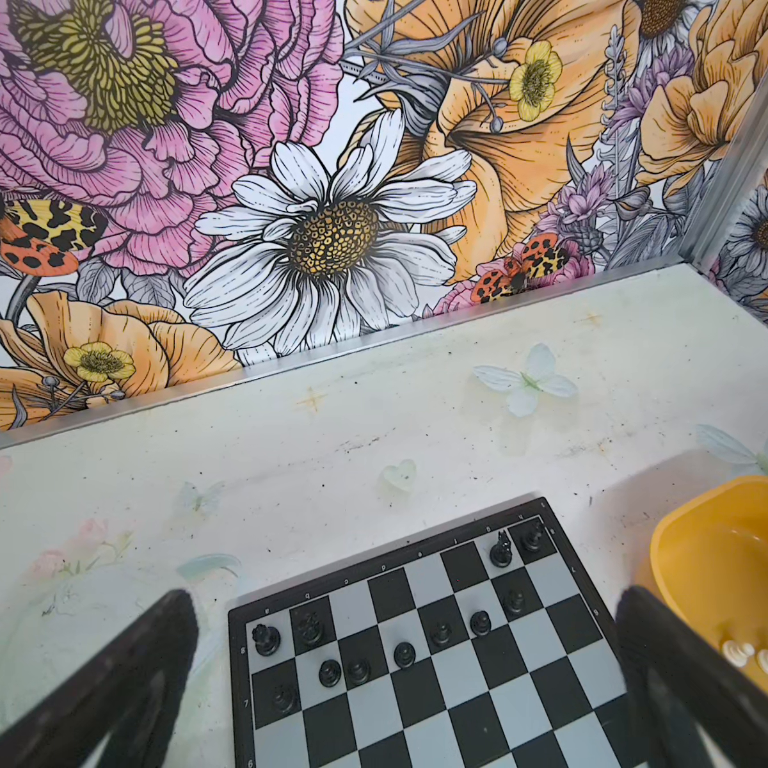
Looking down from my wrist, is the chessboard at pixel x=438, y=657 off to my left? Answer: Nope
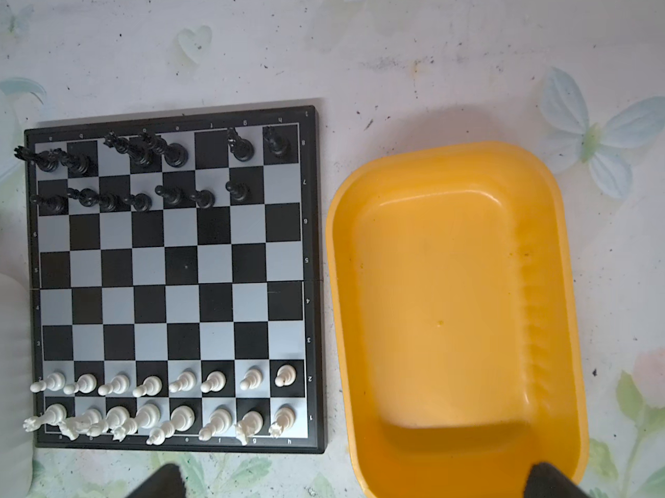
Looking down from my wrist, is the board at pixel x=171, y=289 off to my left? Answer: Yep
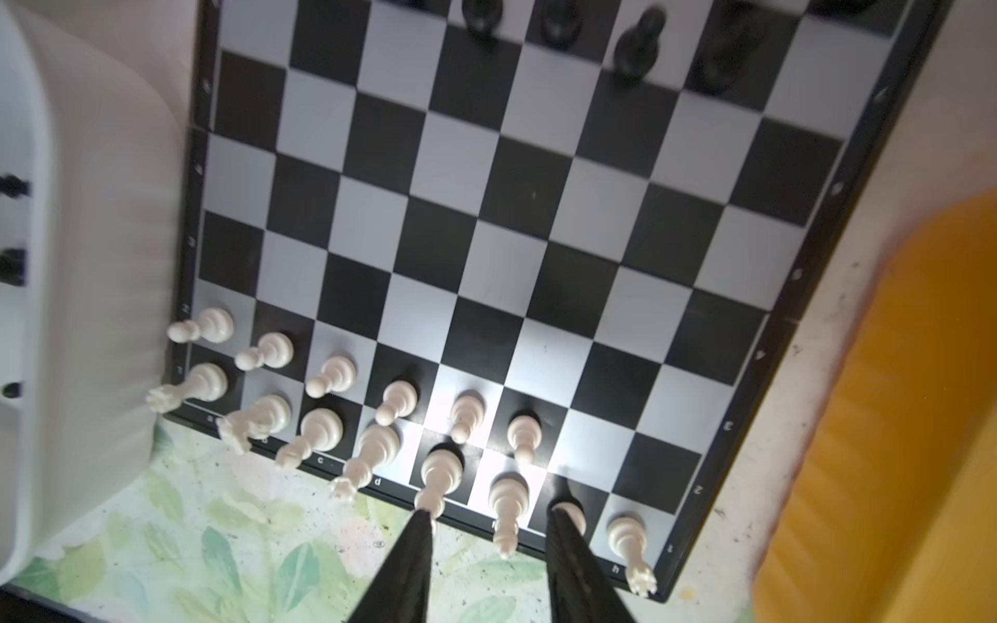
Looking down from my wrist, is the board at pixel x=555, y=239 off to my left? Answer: Nope
